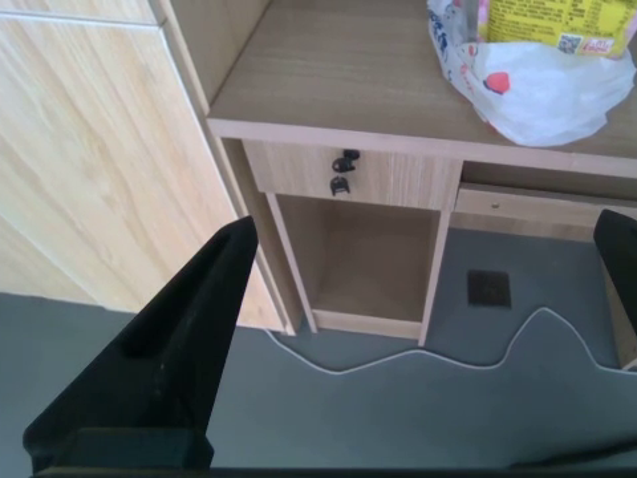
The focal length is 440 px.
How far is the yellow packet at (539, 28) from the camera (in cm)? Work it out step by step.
Real size: about 15.9 cm
Endpoints: (478, 28), (636, 28)
Size in the image = 636 - 478 = 158 px
Distance from the camera = focal length * real size / size in the image = 440 * 15.9 / 158 = 44.3 cm
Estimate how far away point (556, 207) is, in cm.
59.6
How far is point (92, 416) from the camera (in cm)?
7.0
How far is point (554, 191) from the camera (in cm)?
59.4
